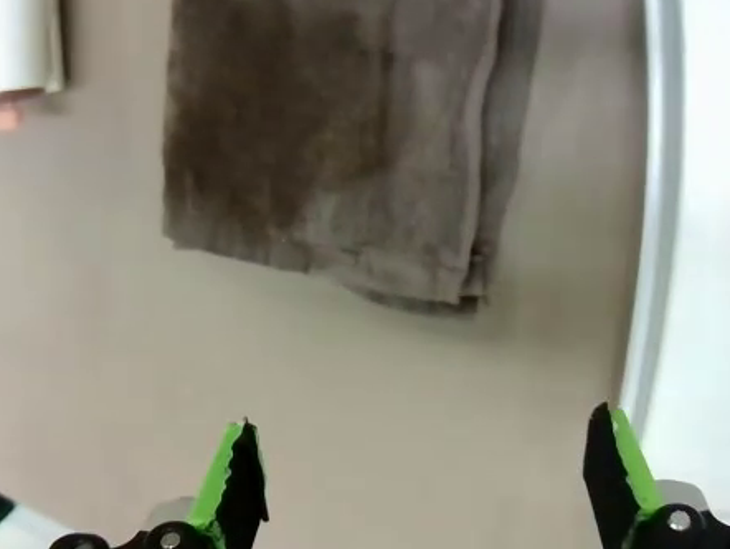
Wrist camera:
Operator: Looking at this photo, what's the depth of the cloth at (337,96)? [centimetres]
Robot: 23.6 centimetres.
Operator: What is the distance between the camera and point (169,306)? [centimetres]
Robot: 31.1 centimetres.
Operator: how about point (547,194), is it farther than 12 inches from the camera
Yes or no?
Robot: No.
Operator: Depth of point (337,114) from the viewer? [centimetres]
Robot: 23.9 centimetres.
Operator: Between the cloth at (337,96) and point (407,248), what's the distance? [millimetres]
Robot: 67 millimetres.
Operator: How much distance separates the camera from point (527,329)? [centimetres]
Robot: 24.9 centimetres.
